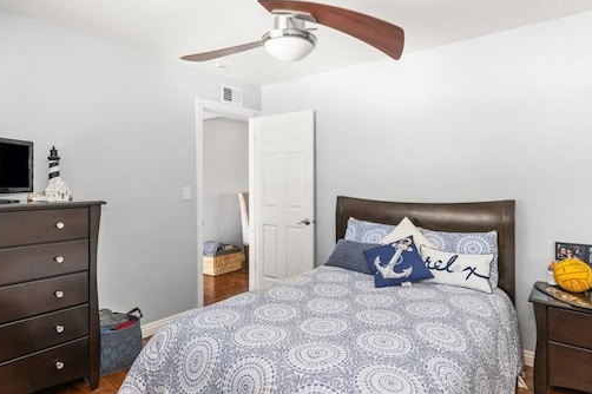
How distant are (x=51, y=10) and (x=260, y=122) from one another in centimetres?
216

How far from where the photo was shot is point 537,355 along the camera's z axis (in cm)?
241

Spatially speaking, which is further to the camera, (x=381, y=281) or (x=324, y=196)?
(x=324, y=196)

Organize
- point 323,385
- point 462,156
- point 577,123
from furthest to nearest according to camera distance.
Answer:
point 462,156
point 577,123
point 323,385

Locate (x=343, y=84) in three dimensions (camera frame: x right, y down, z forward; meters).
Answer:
(0.47, -1.12, 3.74)

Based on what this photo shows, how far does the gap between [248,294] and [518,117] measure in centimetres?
234

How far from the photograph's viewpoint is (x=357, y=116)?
3.66 meters

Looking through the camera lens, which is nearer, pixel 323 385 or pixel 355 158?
pixel 323 385

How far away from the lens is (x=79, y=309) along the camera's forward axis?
2421 millimetres

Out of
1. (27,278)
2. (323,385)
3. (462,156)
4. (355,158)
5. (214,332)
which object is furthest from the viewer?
(355,158)

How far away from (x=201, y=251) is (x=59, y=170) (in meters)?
1.50

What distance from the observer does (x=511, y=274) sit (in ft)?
9.22

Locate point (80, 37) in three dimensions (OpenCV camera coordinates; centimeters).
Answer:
(-164, -122, 283)

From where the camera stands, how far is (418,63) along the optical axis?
3.29 metres

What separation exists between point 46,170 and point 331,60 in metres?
2.51

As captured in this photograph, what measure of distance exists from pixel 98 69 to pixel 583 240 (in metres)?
3.76

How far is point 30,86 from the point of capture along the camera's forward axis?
2586mm

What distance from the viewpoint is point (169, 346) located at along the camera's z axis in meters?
1.88

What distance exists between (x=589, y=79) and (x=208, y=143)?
4.60 metres

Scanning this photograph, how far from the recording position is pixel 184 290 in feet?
12.0

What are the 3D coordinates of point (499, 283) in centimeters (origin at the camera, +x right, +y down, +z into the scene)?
(150, 64, 284)

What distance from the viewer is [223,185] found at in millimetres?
5909

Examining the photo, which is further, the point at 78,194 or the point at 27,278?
the point at 78,194
